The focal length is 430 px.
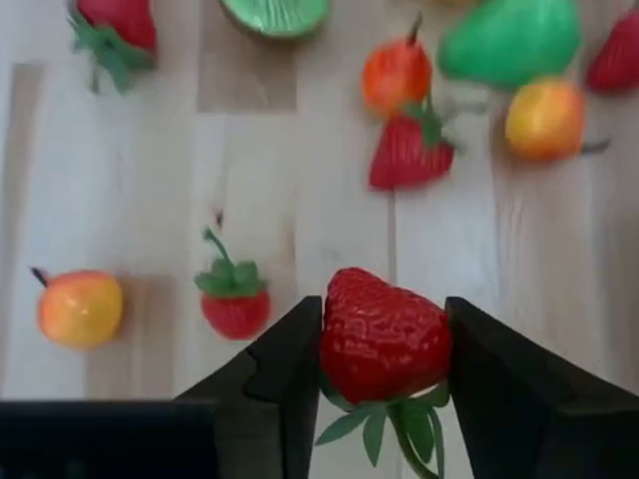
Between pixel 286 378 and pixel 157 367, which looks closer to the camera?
pixel 286 378

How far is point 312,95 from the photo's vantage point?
0.199 metres

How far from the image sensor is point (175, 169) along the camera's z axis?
19.8cm

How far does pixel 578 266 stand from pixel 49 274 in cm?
23.1

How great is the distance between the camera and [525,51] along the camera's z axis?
0.588 ft

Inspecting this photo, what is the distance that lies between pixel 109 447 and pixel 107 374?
173 mm

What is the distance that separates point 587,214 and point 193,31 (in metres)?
0.199

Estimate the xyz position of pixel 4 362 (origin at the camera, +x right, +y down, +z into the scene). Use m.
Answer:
(-0.134, 0.053, 0.190)

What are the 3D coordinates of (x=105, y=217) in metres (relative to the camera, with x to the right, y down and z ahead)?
(-0.095, -0.010, 0.197)

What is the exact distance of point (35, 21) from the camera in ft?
0.694

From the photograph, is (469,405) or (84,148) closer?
(469,405)

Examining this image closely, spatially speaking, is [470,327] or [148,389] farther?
[148,389]

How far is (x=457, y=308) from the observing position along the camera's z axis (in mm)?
93

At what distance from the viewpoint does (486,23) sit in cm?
18.1

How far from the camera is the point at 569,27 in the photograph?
6.94 inches

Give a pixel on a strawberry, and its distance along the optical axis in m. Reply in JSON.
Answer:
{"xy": [384, 333], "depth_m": 0.089}

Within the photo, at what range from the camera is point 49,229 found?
197 mm

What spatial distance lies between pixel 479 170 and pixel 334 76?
0.079 meters
